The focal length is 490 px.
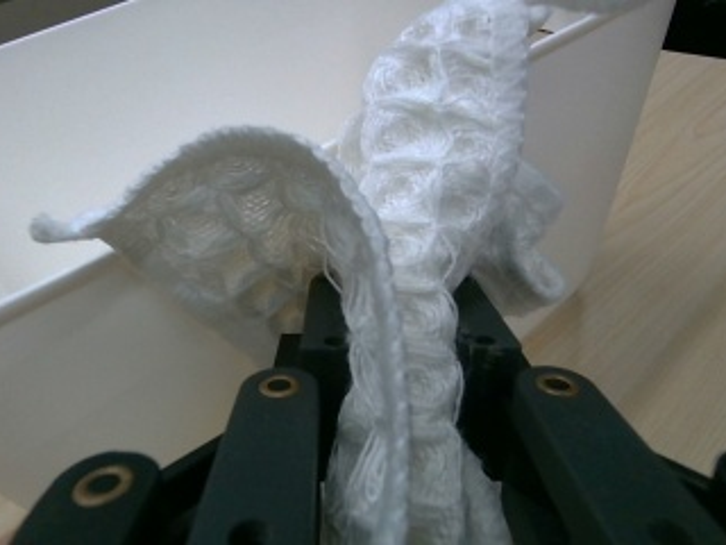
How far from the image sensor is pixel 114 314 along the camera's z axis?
0.092m

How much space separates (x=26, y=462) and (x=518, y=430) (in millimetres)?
94

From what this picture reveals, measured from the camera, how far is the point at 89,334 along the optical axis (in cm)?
9.1

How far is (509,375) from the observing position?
8.0 cm

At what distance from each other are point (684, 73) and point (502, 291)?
0.405 metres

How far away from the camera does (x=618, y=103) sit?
0.612ft

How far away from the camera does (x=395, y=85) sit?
0.338 ft

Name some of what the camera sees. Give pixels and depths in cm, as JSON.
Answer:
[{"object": "cloth", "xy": [439, 171], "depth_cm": 9.2}]

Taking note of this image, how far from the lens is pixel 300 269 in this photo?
0.348 ft

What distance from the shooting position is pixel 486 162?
0.092 m

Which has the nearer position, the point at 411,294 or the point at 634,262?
the point at 411,294

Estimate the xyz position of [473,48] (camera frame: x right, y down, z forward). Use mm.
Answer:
(22, -44, 98)

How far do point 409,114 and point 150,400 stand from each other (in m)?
0.084

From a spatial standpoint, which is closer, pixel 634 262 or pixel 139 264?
pixel 139 264

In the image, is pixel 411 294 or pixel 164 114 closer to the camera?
pixel 411 294

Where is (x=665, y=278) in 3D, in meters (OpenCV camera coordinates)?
(0.155, 0.003, 0.255)

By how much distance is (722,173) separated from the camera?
0.309 metres

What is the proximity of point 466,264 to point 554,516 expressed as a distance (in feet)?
0.146
